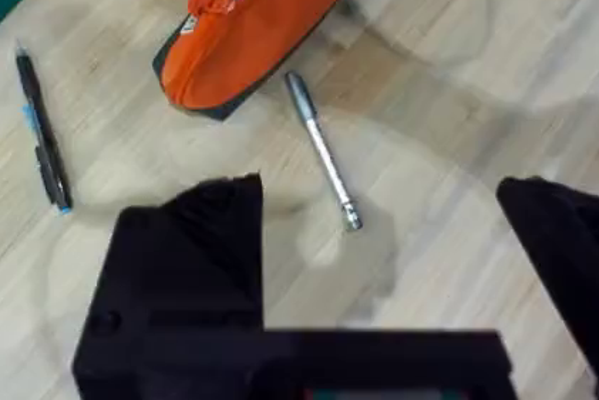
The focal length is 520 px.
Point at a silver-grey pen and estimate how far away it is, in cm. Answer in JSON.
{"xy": [298, 87], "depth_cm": 43.4}
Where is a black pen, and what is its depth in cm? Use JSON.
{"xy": [37, 120], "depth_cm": 40.4}
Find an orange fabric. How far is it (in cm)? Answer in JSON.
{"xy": [253, 24], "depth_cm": 36.1}
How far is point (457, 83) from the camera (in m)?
0.463
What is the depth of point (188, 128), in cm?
42.6
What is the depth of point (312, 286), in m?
0.415
